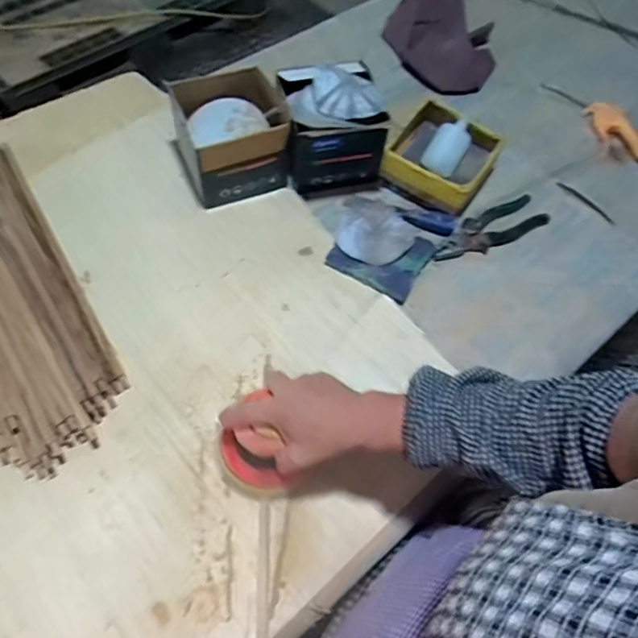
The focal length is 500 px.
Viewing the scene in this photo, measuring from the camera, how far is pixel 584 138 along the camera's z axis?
798mm

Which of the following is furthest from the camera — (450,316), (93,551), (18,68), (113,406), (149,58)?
(149,58)

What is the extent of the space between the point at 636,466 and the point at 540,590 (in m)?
0.12

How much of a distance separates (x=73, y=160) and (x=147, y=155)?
102mm

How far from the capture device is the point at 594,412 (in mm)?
341

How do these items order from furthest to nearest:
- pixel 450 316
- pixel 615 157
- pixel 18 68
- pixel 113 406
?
pixel 18 68 > pixel 615 157 > pixel 450 316 > pixel 113 406

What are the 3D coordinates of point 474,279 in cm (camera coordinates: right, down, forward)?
(20.5, -5.3, 66.5)

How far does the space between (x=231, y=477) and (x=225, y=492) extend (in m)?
0.02

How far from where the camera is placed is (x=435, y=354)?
24.48 inches

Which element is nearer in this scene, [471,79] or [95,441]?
[95,441]

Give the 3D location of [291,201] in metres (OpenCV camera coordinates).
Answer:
(-0.039, -0.166, 0.717)

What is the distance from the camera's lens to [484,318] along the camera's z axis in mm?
643

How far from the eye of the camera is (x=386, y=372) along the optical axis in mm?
610

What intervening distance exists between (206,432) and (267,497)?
0.329 ft

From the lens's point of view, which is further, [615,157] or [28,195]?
[615,157]

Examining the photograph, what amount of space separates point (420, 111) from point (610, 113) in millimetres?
287

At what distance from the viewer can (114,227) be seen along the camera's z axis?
69.2 cm

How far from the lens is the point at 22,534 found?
507 millimetres

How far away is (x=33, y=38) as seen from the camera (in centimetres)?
168.8

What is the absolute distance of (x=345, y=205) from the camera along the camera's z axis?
2.385 feet

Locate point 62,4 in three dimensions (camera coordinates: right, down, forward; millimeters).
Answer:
(-907, -1112, 1784)

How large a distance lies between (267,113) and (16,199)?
1.179 ft

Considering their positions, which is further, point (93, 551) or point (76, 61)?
point (76, 61)
